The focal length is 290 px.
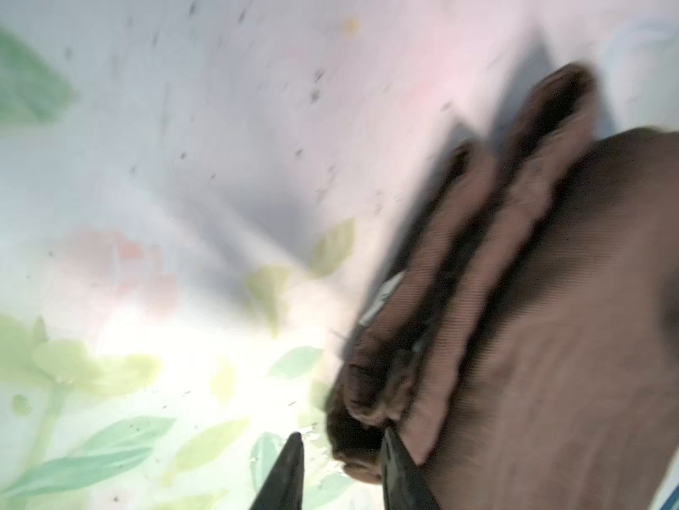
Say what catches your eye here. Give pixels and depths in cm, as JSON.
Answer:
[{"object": "trousers", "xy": [562, 309], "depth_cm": 12.4}]

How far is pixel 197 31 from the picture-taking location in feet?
0.294

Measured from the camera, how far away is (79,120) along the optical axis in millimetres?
85

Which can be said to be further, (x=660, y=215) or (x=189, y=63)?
(x=660, y=215)

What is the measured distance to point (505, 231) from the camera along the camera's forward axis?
12.2cm

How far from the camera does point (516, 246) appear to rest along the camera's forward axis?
126 mm

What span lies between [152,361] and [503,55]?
19.1 centimetres

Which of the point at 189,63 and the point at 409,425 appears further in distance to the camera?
the point at 409,425

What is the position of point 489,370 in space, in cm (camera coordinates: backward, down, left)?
(-12.7, 5.0, -6.9)

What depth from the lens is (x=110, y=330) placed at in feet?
0.328

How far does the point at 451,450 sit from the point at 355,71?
0.156m

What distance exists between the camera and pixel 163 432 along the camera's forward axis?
0.116m

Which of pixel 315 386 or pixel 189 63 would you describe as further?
pixel 315 386

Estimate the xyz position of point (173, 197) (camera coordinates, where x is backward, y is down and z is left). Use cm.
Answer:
(-9.8, -1.7, 5.6)

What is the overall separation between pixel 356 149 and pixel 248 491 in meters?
0.164

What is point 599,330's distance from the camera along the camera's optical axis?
0.528 feet

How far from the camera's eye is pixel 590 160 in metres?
0.129

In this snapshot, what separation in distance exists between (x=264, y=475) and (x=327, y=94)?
168mm
